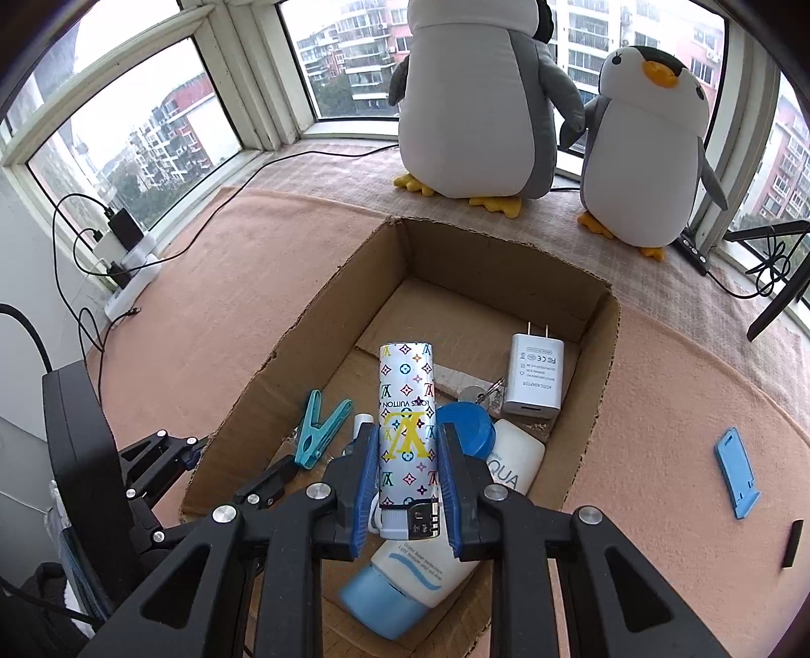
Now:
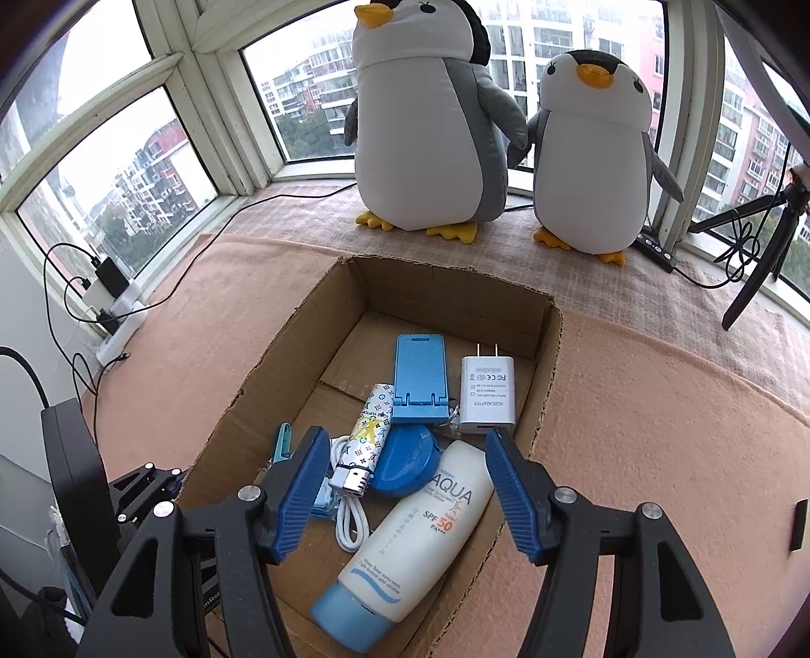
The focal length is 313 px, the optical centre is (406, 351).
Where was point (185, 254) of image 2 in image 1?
[204, 207]
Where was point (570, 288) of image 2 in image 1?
[612, 276]
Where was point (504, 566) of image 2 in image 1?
hidden
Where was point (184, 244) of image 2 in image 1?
[204, 197]
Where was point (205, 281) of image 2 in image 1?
[226, 235]
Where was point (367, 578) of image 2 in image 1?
[407, 563]
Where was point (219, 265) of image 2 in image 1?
[242, 219]
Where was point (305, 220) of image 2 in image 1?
[337, 178]
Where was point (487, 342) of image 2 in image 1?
[536, 322]
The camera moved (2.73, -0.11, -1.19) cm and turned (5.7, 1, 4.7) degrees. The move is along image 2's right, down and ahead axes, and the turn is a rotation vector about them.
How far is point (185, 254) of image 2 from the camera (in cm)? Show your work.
Match in image 1: (204, 207)
Lens distortion: too large to triangulate
Estimated depth ≈ 44.8 cm
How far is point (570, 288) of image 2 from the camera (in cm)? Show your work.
Match in image 1: (612, 276)
Lens distortion: too large to triangulate
Estimated depth ≈ 26.1 cm
